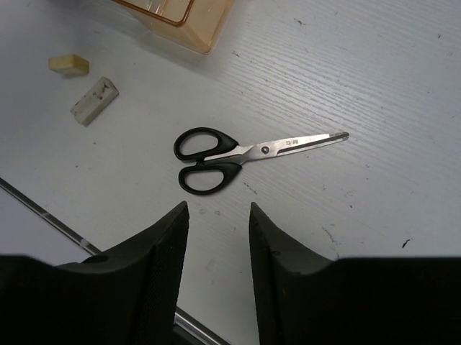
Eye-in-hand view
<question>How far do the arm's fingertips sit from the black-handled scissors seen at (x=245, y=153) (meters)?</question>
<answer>About 0.119 meters straight-line.</answer>
